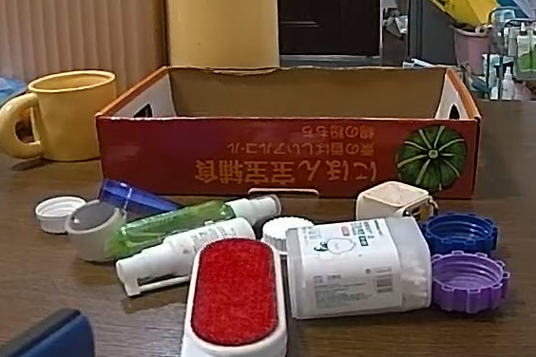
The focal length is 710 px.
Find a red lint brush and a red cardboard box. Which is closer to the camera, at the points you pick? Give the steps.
Red lint brush: pixel (237, 311), depth ≈ 36.8 cm
Red cardboard box: pixel (189, 131), depth ≈ 58.3 cm
Depths: 36.8 < 58.3
Closer: red lint brush
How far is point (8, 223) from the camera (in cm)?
54.9
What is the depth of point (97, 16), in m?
0.817
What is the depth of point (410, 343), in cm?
38.9
